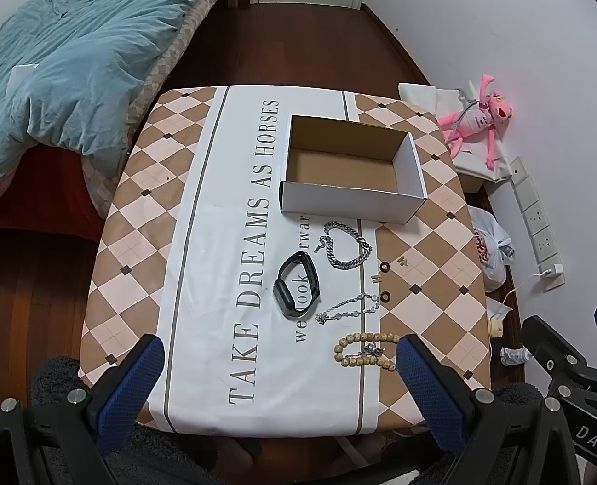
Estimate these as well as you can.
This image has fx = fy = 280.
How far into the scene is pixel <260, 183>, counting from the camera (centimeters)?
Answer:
39
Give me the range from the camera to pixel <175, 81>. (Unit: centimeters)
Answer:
115
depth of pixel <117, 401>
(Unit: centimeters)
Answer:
6
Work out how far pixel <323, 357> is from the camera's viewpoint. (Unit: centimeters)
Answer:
30
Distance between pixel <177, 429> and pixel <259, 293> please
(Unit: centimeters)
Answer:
20
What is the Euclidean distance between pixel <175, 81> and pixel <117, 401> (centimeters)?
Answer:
150
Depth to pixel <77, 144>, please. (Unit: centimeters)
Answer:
34
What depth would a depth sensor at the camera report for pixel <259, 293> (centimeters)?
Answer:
33
